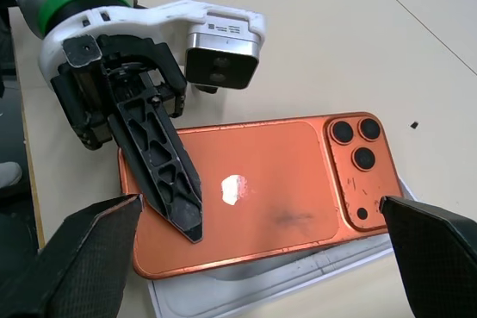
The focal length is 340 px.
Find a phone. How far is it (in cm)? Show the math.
Pixel: (290, 185)
Edge pixels: (248, 122), (272, 255)
Size in pixels = sqrt((272 - 248)**2 + (255 - 122)**2) = 135 px
Actual size ~ 7.3 cm
Distance from the camera = focal length * actual size / size in pixels = 340 * 7.3 / 135 = 18.4 cm
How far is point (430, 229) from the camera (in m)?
0.076
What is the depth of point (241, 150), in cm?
18.4
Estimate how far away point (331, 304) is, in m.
0.205
